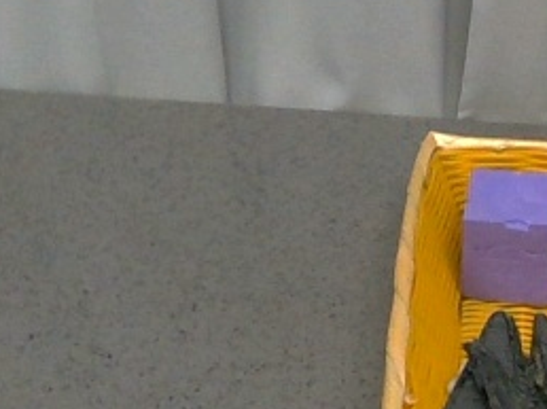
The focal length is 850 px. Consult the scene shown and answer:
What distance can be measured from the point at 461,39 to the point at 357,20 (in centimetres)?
8.6

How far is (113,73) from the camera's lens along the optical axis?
749mm

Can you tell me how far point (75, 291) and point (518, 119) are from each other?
379 mm

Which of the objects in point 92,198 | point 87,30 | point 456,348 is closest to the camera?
point 456,348

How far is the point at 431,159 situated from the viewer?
0.549m

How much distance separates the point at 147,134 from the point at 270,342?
0.268 m

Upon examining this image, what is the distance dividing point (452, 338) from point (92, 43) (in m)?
0.422

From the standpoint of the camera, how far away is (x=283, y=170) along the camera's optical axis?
2.149 feet

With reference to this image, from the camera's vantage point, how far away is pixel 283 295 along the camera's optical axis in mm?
535

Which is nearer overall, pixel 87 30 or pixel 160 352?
pixel 160 352

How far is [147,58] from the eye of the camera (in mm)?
733

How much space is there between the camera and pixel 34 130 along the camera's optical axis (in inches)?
28.43

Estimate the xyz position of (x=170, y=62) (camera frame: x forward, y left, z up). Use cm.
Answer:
(73.2, 8.3, 11.9)

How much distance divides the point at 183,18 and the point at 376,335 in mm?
335

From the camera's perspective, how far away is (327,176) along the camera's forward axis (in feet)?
2.111

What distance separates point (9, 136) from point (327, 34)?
0.871 feet

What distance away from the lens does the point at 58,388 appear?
1.590ft

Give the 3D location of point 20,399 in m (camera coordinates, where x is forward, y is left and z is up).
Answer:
(0.481, 0.132, -0.103)

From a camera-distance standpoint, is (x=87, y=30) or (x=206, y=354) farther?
(x=87, y=30)

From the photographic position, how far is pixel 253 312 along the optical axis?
524 millimetres

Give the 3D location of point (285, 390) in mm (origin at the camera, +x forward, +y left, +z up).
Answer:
(470, -8, -102)

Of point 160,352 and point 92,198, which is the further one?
point 92,198

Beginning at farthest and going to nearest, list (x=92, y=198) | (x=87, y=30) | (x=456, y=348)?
(x=87, y=30) → (x=92, y=198) → (x=456, y=348)
